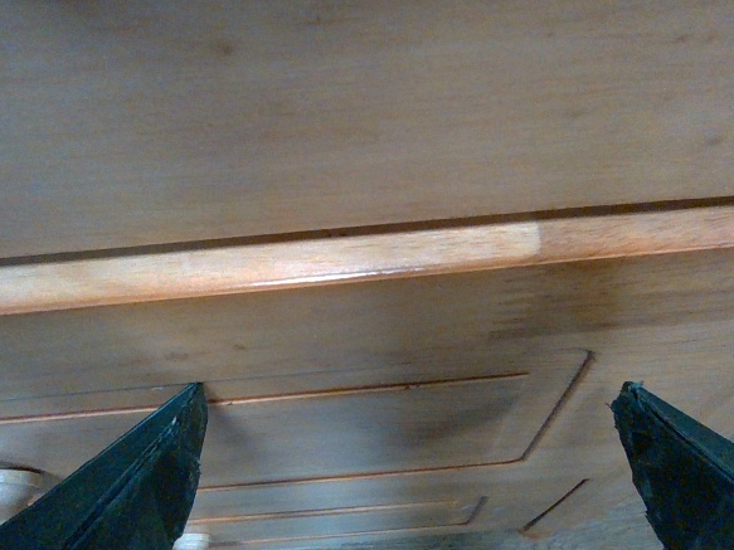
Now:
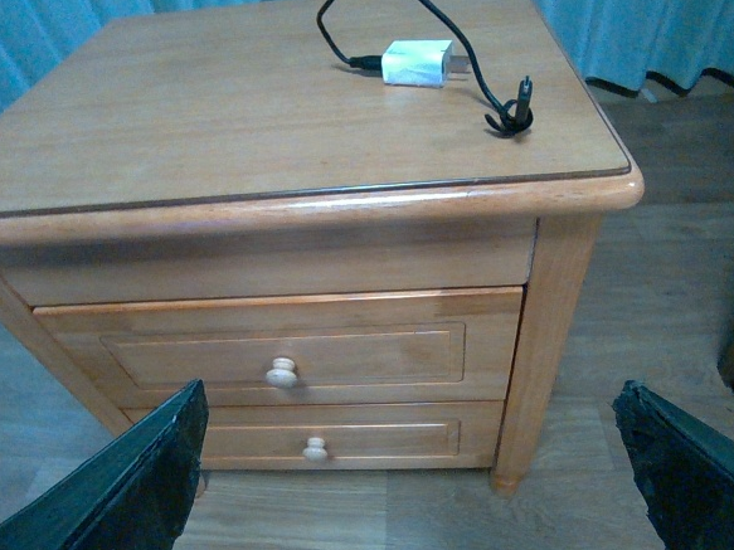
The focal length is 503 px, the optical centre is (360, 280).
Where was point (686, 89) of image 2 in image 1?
out of view
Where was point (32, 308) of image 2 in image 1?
out of view
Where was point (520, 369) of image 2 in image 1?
hidden
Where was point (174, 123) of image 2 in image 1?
out of view
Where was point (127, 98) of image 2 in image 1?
out of view
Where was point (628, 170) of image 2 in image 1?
out of view
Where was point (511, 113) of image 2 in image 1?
out of view
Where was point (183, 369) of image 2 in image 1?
out of view
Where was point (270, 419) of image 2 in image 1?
hidden
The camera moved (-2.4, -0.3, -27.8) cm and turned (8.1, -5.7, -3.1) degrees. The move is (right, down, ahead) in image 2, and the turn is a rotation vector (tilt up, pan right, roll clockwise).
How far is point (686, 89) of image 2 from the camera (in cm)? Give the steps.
Same point in image 1: out of view, so can't triangulate
Estimated depth ≈ 124.0 cm
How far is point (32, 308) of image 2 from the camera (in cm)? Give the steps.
Same point in image 1: out of view, so can't triangulate
Estimated depth ≈ 38.8 cm
